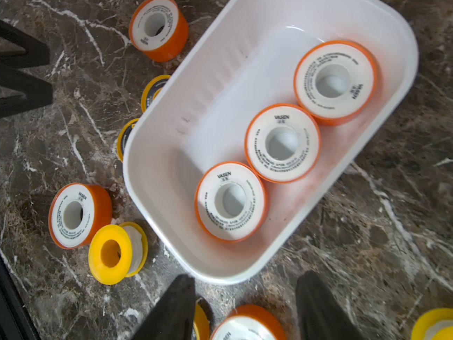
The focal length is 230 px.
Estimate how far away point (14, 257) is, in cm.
32.6
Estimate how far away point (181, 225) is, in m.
0.220
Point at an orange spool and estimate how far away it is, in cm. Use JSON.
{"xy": [249, 337], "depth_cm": 20.4}
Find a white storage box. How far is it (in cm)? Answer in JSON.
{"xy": [162, 132], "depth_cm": 24.3}
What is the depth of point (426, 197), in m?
0.205
